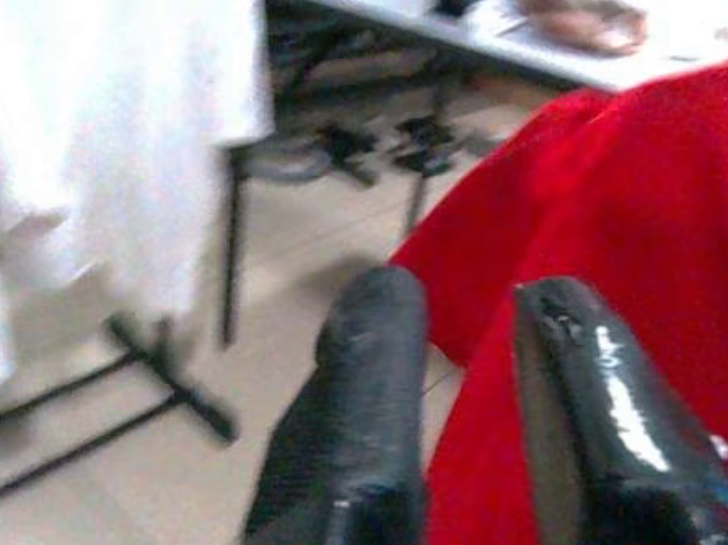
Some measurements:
For this image, is the camera closer to the spot at pixel (219, 130) or not, when compared with the spot at pixel (598, 36)? Write 1 for yes and 0 for no.
=> 0
For this image, is the camera closer to the spot at pixel (549, 321) or not, when compared with the spot at pixel (80, 101)? Write 1 for yes and 0 for no.
=> 1
For this image, is the camera closer to the spot at pixel (153, 428) or not, when compared with the spot at pixel (562, 187)? Write 1 for yes and 0 for no.
=> 0
I need to know if the spot at pixel (235, 88) is closer than 46 cm to the camera. Write 1 for yes and 0 for no.
=> 0
Estimate how far the spot at pixel (562, 187) lies from the spot at pixel (549, 321) in the physical scene. Use centimetres.
=> approximately 17.4 cm
